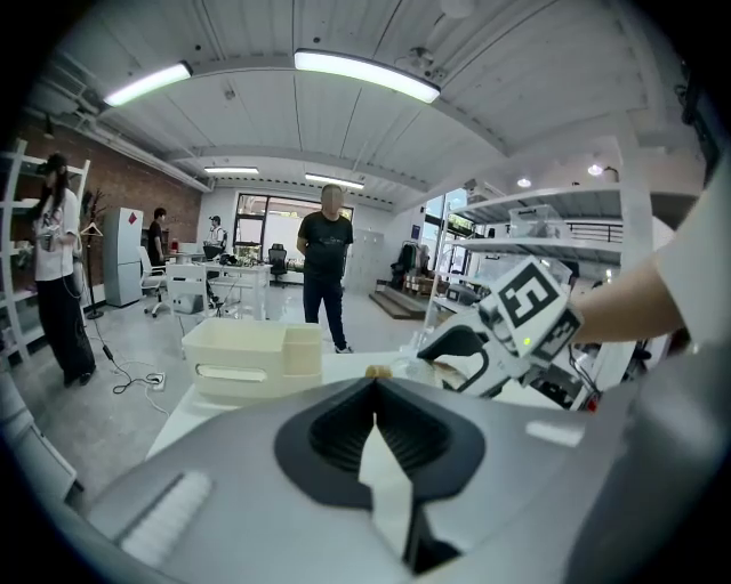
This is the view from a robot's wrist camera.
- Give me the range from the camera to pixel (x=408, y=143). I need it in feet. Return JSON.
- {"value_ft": 7}
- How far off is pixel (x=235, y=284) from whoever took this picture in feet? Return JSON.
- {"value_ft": 6}
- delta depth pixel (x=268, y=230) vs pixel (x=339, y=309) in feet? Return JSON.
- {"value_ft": 8}
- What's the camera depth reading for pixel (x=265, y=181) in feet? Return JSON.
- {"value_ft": 12}
